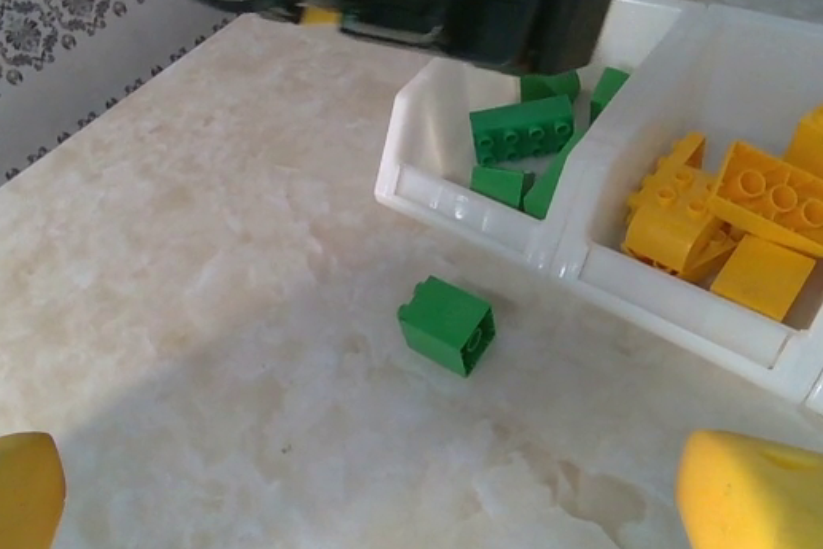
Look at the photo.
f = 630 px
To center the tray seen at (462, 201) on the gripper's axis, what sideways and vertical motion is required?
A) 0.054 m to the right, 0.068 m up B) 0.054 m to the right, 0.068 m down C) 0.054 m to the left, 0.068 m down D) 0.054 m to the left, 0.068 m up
B

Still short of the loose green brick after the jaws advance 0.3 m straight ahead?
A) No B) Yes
A

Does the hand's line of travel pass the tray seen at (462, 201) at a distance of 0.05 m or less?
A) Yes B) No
B

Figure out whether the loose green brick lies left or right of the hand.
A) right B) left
A

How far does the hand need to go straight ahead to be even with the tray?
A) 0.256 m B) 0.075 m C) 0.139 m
A

